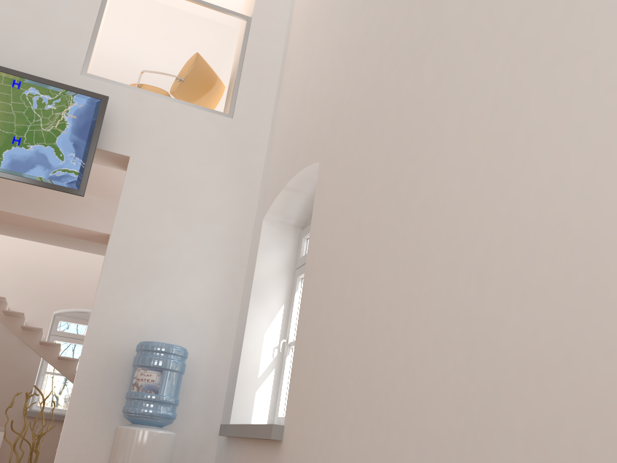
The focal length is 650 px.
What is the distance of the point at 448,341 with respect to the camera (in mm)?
2166

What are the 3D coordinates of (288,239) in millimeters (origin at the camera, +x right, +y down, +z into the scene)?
(-161, 66, 5337)

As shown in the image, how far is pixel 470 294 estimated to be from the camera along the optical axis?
210cm

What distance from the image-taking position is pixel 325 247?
11.9 feet

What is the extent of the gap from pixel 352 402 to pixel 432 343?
68 centimetres

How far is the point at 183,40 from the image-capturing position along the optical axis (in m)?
5.86

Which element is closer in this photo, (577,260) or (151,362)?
(577,260)

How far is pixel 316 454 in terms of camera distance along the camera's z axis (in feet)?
10.0

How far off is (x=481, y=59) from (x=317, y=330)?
1680mm

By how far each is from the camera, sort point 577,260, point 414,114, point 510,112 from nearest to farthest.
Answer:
1. point 577,260
2. point 510,112
3. point 414,114

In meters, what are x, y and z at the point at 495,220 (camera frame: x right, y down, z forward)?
(0.60, -0.04, 2.06)

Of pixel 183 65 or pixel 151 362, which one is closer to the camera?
pixel 151 362

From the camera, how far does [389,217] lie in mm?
2873

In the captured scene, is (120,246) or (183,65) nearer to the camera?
(120,246)

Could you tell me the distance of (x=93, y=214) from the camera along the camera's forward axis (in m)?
7.60

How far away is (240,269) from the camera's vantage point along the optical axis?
17.9ft

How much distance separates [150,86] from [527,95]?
422 centimetres

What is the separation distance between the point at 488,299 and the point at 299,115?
10.5 ft

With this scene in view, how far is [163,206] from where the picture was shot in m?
5.37

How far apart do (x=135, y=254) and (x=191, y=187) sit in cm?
74

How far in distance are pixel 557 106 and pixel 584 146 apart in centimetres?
21

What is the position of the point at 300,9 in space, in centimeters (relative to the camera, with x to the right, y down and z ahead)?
(-7, -201, 584)

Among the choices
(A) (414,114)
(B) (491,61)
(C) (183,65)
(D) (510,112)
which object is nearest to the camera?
(D) (510,112)
